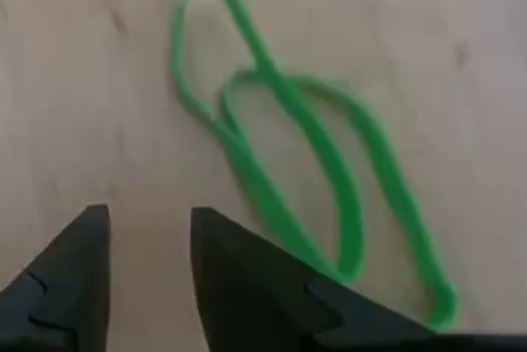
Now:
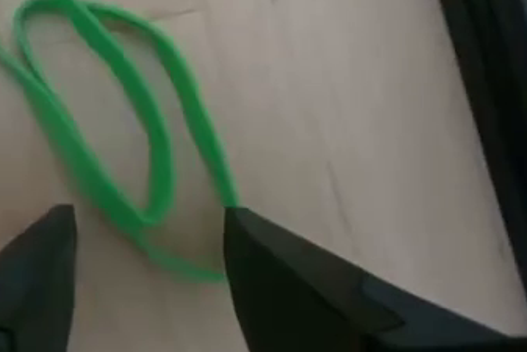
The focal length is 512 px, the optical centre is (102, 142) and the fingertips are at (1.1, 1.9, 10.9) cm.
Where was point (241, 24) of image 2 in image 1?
[430, 88]
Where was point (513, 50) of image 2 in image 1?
out of view
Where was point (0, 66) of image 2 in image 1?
[205, 125]
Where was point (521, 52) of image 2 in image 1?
out of view
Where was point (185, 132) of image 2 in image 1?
[380, 197]
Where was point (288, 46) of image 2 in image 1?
[478, 108]
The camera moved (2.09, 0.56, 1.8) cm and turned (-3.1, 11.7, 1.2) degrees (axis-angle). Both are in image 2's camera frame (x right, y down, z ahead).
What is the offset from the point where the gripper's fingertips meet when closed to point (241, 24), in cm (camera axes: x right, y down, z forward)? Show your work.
Match in image 1: (430, 88)
Lens distortion: small
Without the rotation = (430, 88) rotated by (3.1, -11.7, -1.2) degrees = (298, 61)
Disparity in x = 298 - 241 = 57 px
Pixels from centre = 298 - 102 = 196 px
Depth = (focal length * move right - pixels from centre * move ahead) / disparity = (512 * 2.09 - 196 * 1.8) / 57 = (1070.08 - 352.8) / 57 = 717.28 / 57 = 12.6 cm
Right of the camera = (x - centre x) * depth / focal length = (241 - 102) * 12.6 / 512 = 3.4 cm
Down from the camera = (y - centre y) * depth / focal length = (24 - 142) * 12.6 / 512 = -2.9 cm
Offset = (right, down, depth) - fingertips = (3.4, -2.9, 12.6) - (1.1, 1.9, 10.9) = (2.3, -4.8, 1.7) cm
Between the fingers? no
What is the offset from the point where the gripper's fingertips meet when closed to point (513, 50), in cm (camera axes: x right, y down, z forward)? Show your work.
Match in image 1: out of view, so can't triangulate
Estimated depth ~ 12.1 cm
Right of the camera ~ 9.9 cm
Down from the camera ~ -2.2 cm
Offset = (right, down, depth) - fingertips = (9.9, -2.2, 12.1) - (1.1, 1.9, 10.9) = (8.8, -4.1, 1.2) cm
Between the fingers? no
